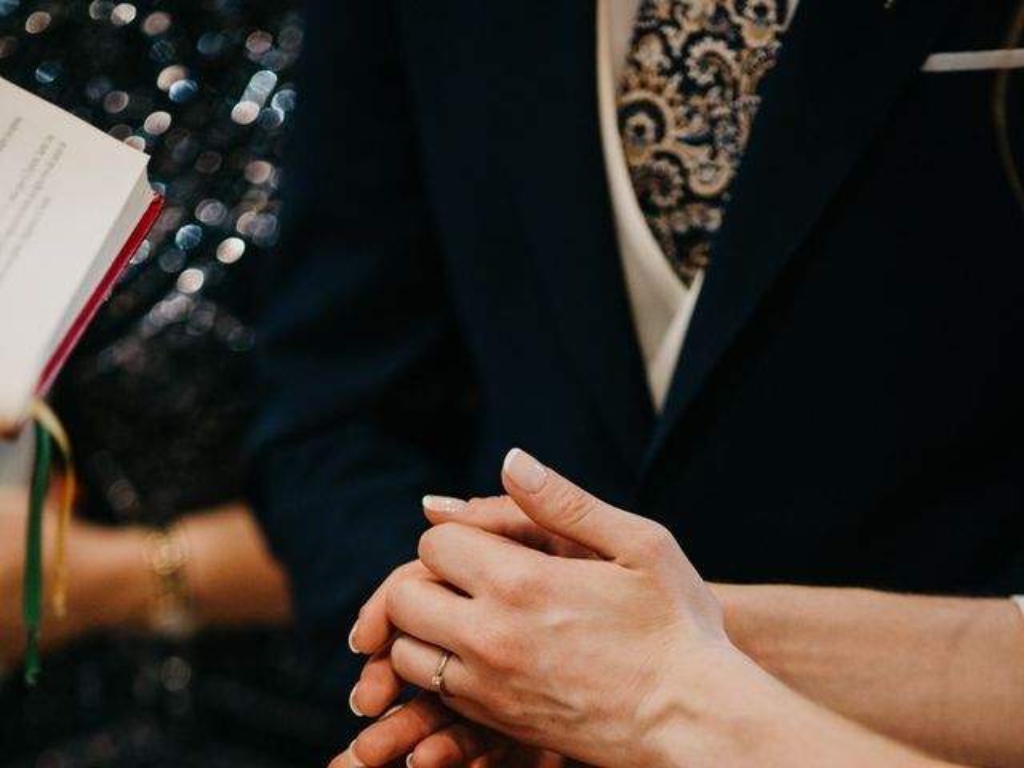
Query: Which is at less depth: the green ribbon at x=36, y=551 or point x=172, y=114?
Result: the green ribbon at x=36, y=551
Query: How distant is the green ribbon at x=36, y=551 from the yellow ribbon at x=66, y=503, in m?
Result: 0.030 metres
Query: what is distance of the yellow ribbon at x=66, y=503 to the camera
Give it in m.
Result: 1.054 metres
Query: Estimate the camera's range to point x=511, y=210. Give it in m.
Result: 1.240 metres
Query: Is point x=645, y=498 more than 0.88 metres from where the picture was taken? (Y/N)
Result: Y
